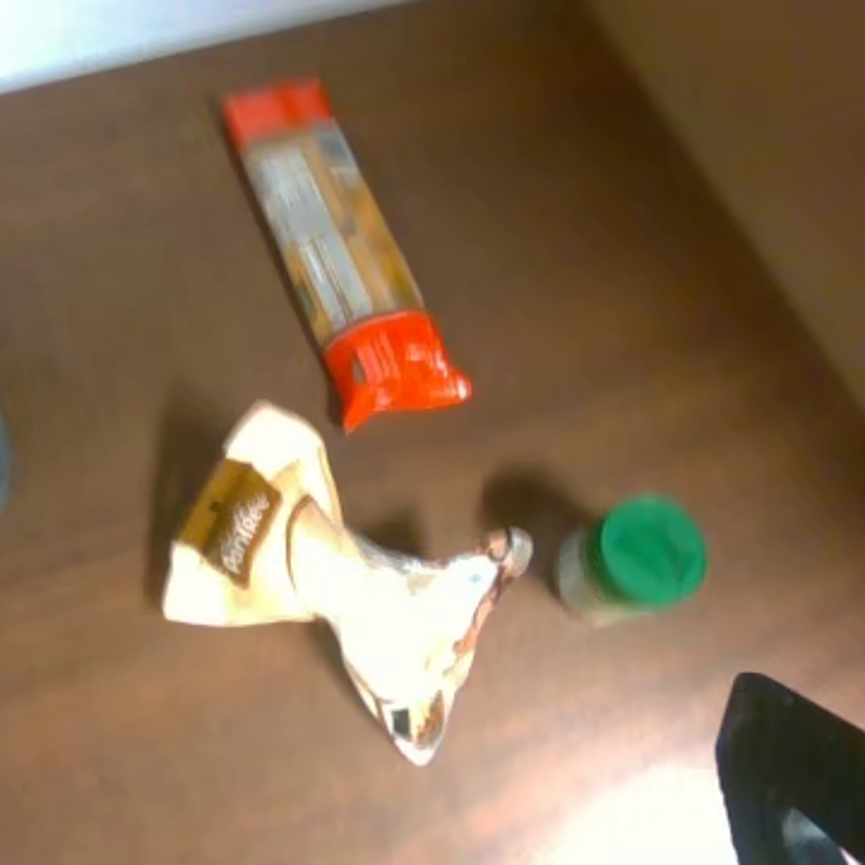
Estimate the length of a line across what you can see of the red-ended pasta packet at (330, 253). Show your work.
Actual span ~ 8.0 cm
Edges: (288, 270), (387, 232)
Apparent span = sqrt((387 - 288)**2 + (270 - 232)**2) = 106 px
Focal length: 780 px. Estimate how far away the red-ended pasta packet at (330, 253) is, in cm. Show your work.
Distance = focal length * actual span / apparent span = 780 * 8.0 / 106 = 58.9 cm
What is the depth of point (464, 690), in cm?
50.2
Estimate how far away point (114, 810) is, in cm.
45.9
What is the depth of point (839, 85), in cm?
53.6
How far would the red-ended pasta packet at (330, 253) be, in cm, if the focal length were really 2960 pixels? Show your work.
Distance = focal length * actual span / apparent span = 2960 * 8.0 / 106 = 223.4 cm
